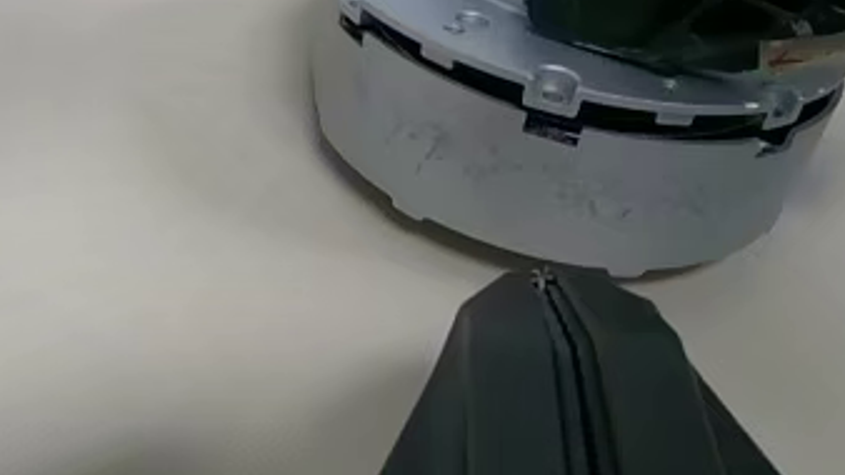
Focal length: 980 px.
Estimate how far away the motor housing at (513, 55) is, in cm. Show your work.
Physical size ≈ 8.1 cm
Endpoints: (314, 11), (827, 125)
Size in the image = √((827 − 314)² + (125 − 11)²) = 526 px
Distance = focal length × physical size / size in the image = 980 × 8.1 / 526 = 15.1 cm
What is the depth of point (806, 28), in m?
0.121
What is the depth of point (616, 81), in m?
0.132
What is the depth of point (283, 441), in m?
0.121
